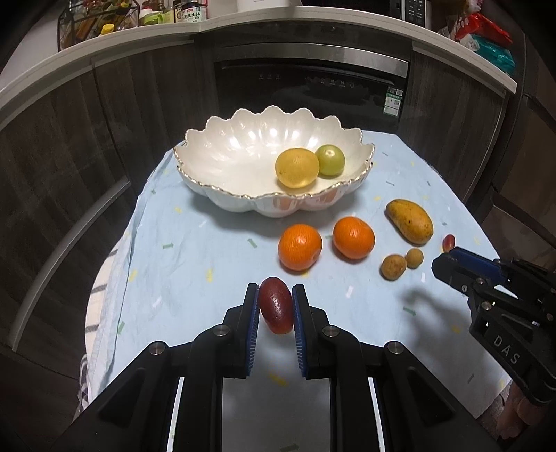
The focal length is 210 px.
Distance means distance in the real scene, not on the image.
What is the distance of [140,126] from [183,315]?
517mm

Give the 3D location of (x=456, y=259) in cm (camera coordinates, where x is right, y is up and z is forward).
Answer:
(14.1, -1.8, 12.1)

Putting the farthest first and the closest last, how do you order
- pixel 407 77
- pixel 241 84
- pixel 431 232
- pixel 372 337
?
pixel 241 84 → pixel 407 77 → pixel 431 232 → pixel 372 337

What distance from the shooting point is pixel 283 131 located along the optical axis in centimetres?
36.9

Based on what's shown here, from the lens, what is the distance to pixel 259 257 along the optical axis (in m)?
0.224

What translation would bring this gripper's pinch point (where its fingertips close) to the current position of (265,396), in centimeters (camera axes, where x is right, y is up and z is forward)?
(-0.7, -8.9, 0.1)

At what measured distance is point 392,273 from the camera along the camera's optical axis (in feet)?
0.624

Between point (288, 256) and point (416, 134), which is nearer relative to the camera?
point (288, 256)

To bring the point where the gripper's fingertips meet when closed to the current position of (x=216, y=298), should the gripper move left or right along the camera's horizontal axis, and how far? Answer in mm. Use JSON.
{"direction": "left", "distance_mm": 55}

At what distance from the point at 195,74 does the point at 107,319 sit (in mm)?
717

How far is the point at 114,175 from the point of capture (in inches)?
16.10

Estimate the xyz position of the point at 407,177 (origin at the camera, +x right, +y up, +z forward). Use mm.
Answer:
(241, 108, 326)

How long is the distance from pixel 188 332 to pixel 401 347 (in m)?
0.169

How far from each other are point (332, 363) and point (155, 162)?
65.0 cm

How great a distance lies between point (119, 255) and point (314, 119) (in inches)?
15.22

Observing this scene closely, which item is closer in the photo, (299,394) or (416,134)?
(299,394)

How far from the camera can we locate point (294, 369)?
5.79 inches

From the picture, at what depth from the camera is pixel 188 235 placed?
0.240 meters

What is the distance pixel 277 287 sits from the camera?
0.114m

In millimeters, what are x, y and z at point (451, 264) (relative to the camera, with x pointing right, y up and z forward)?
(127, -20, 115)

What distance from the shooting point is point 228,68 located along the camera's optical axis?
0.513 meters

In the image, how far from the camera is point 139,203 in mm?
272

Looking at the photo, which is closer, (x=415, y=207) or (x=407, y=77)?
(x=415, y=207)

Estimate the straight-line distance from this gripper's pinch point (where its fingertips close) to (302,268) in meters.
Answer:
0.074

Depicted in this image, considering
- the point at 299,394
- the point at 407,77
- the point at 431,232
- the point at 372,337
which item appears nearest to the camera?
the point at 299,394

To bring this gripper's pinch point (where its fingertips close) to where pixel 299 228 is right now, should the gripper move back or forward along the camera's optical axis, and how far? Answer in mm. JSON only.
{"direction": "forward", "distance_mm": 67}

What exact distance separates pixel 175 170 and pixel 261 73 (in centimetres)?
43.1
